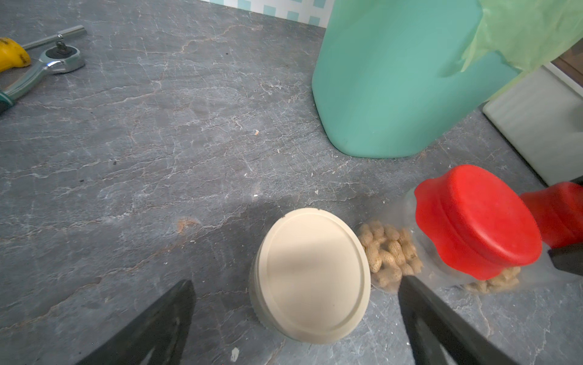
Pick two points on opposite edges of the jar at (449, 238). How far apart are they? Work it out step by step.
True span ≈ 7.7 cm
Edges: (447, 172), (452, 285)
Span in the image = √((452 - 447)² + (285 - 172)²) = 113 px
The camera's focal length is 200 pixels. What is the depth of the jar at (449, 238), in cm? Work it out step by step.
Depth = focal length × true span / span in the image = 200 × 7.7 / 113 = 13.6 cm
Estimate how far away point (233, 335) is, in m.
0.163
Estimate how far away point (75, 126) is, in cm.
21.4
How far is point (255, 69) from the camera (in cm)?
34.7
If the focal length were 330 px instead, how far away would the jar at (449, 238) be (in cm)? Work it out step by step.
Depth = focal length × true span / span in the image = 330 × 7.7 / 113 = 22.5 cm
